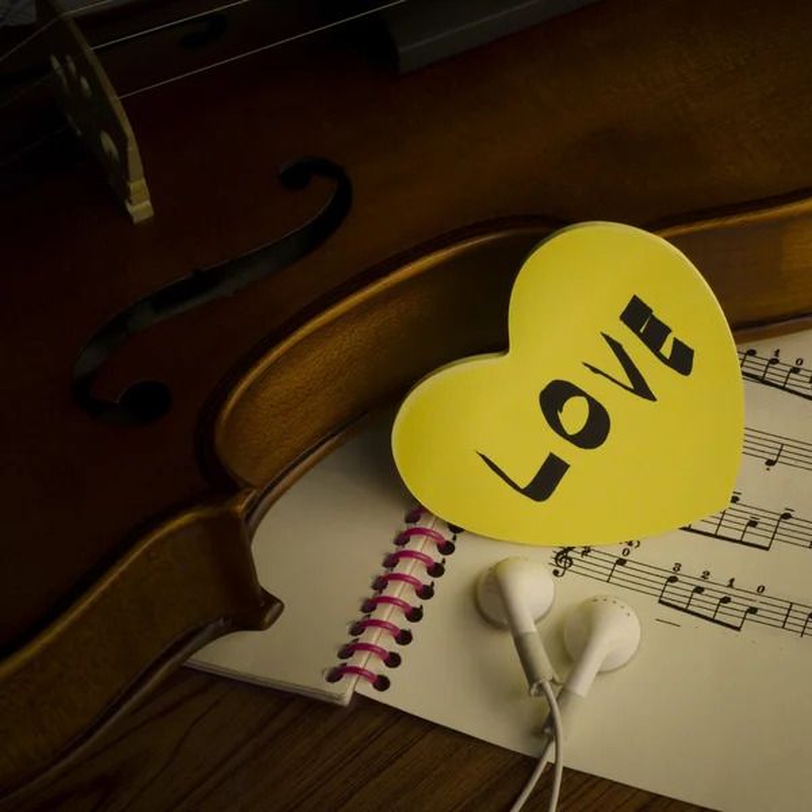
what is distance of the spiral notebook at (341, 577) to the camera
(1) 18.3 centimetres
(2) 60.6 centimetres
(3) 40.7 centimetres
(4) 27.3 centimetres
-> (3)
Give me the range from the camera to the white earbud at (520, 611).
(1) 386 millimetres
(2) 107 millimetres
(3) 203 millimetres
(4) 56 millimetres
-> (1)
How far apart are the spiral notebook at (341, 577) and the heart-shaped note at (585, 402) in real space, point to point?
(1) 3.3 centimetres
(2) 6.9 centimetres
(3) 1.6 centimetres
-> (2)
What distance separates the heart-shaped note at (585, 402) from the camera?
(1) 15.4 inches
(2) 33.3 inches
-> (1)
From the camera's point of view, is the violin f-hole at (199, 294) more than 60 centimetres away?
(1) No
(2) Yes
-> (1)
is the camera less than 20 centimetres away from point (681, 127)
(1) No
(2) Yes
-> (1)
